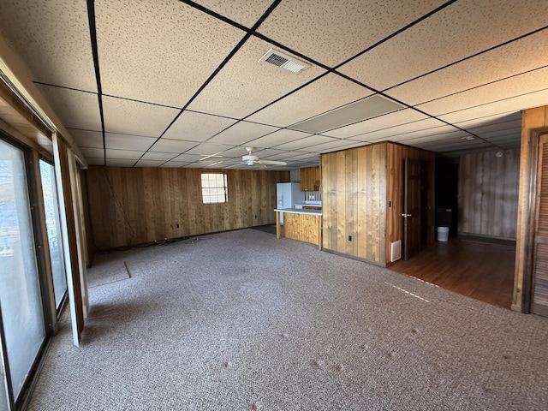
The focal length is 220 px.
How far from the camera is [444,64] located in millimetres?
1348

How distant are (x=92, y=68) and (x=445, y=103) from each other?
2.71 m

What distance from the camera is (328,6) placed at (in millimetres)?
896

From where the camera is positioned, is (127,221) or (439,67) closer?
(439,67)

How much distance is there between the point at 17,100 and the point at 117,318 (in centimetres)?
231

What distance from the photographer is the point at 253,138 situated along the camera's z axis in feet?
10.5

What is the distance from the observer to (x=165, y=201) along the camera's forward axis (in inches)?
265

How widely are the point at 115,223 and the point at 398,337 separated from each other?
678 centimetres

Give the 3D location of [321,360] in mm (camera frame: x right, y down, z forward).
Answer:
(395, 1284, 1831)

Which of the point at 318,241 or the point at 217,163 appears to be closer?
the point at 318,241

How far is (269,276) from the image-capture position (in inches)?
144

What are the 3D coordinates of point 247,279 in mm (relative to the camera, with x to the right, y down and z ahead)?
(-421, 1193, 3551)

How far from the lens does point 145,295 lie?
10.1ft

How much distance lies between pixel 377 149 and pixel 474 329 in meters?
2.79

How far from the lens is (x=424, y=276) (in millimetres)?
3428

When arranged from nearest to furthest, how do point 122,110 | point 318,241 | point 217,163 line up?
point 122,110 < point 318,241 < point 217,163

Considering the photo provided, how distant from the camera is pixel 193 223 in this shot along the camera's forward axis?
721cm

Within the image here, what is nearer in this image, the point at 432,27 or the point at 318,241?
the point at 432,27

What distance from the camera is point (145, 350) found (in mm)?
2012

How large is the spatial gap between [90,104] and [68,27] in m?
1.06

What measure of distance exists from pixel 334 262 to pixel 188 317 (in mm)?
2720

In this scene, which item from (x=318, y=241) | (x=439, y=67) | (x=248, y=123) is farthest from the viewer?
(x=318, y=241)

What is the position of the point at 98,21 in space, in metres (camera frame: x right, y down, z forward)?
(-0.73, -0.77, 0.92)
